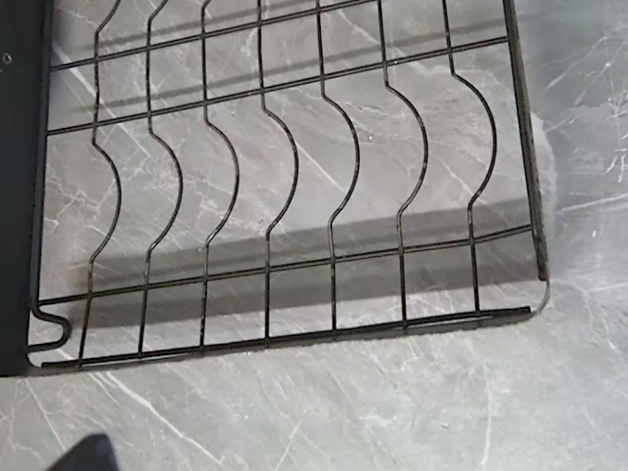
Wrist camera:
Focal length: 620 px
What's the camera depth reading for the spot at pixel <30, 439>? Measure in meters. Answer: approx. 0.418 m
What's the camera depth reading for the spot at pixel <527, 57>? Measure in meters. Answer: approx. 0.315 m
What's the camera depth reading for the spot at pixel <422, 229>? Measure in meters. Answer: approx. 0.332 m
